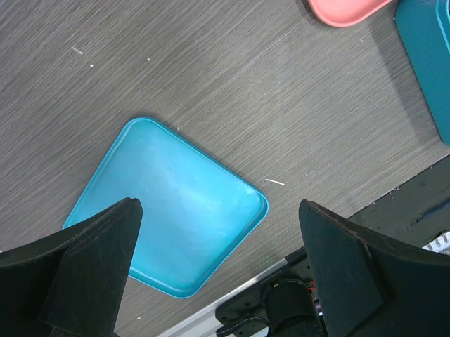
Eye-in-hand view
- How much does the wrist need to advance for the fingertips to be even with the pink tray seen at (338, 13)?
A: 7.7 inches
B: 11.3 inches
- A
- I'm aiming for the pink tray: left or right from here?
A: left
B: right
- B
